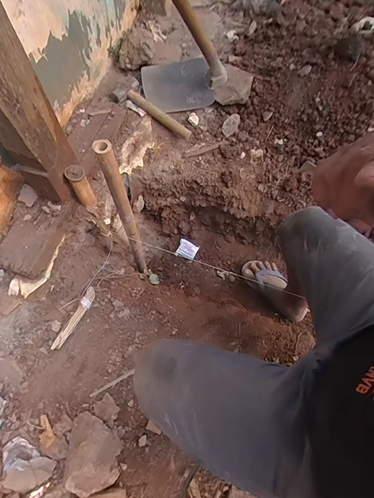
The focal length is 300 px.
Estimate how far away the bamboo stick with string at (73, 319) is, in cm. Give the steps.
Edges: (93, 288), (54, 350)
Actual size ≈ 18.6 cm
Size in the image = sqrt((93 - 54)^2 + (350 - 288)^2) = 73 px
Depth = focal length * actual size / size in the image = 300 * 18.6 / 73 = 76.4 cm
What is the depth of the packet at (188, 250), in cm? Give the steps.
Edges: (179, 242), (198, 249)
Actual size ≈ 7.9 cm
Size in the image = sqrt((198 - 179)^2 + (249 - 242)^2) = 20 px
Depth = focal length * actual size / size in the image = 300 * 7.9 / 20 = 118.5 cm
